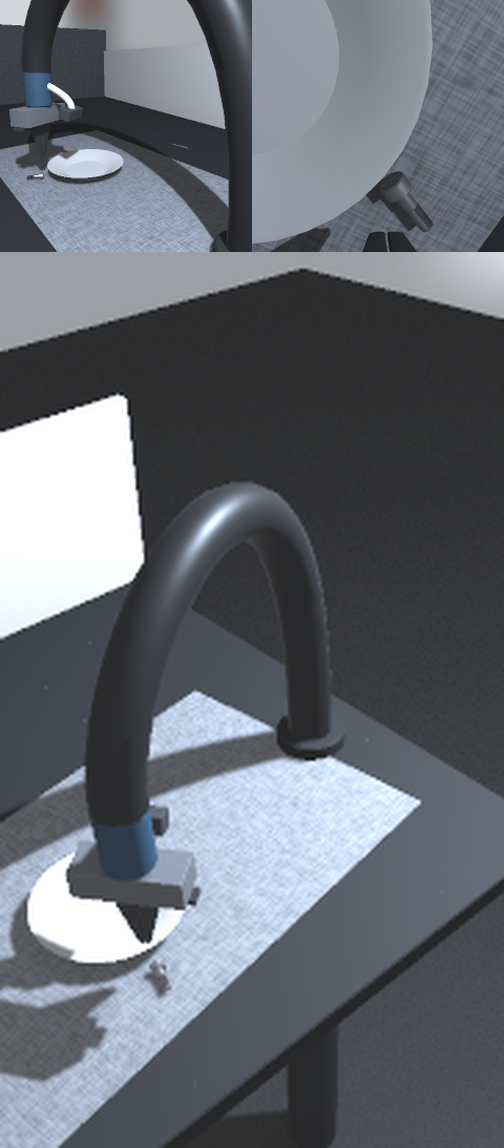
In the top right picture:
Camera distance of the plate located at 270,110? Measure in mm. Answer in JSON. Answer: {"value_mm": 128}
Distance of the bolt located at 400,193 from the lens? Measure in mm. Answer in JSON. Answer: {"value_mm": 133}
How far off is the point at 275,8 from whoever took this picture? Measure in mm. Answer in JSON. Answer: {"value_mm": 117}
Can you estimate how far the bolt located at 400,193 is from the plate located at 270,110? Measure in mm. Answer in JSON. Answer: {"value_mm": 75}
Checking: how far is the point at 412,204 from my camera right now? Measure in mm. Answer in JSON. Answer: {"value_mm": 141}
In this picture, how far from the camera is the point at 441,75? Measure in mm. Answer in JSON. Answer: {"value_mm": 136}
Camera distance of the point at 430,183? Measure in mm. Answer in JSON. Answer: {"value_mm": 151}
